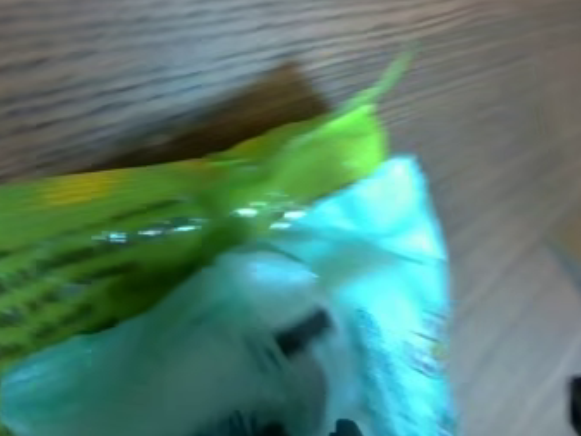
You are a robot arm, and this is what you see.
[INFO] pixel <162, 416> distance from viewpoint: 8.3cm
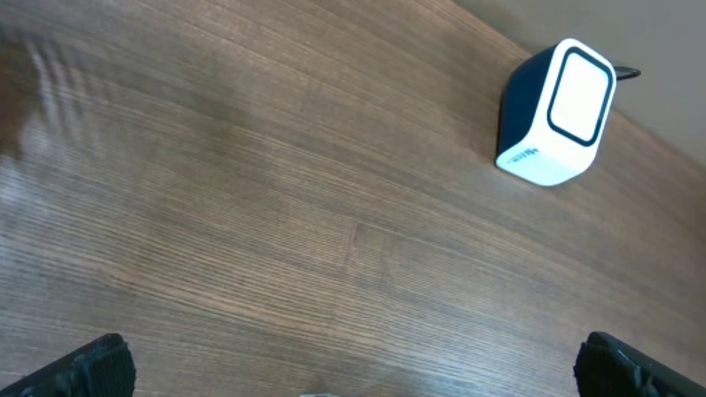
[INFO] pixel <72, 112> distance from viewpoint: 29.5cm
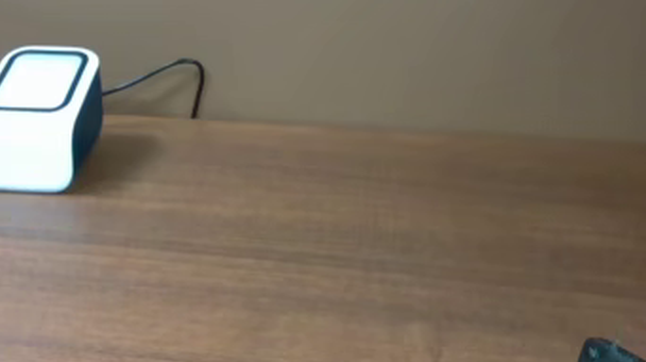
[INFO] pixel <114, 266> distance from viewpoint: 40.8cm
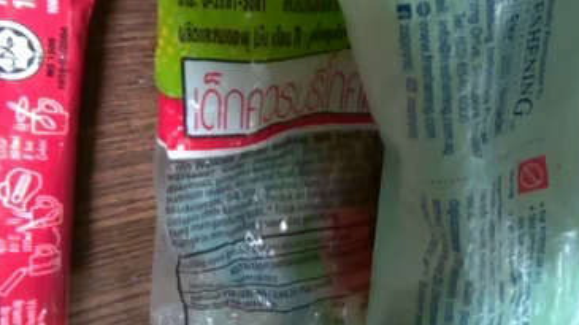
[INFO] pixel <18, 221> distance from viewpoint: 8.5cm
